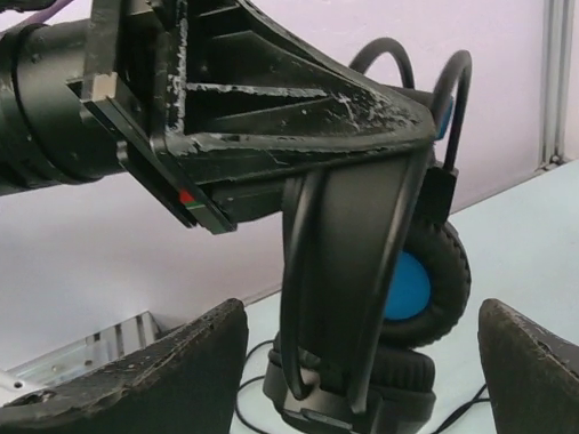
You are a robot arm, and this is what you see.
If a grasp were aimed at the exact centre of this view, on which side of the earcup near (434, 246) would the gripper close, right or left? left
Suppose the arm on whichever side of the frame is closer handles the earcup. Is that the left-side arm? no
